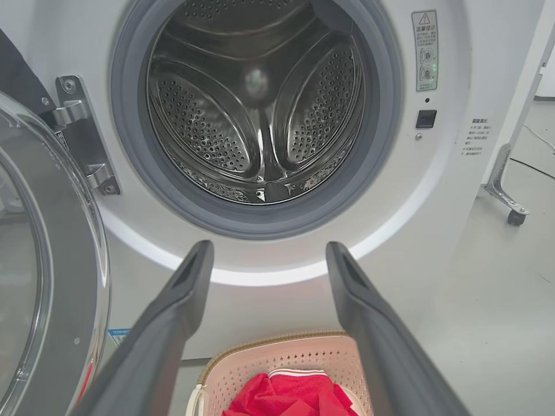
For this photo, is point x=492, y=272 or point x=501, y=344 closer to the camera?
Answer:
Point x=501, y=344.
how far apart point x=501, y=344 and point x=410, y=204
Answer:
443mm.
Please report the distance between the lens and point x=70, y=102.
Answer:
279mm.
What distance is there between point x=175, y=224 and point x=70, y=102?
Answer:
183mm.
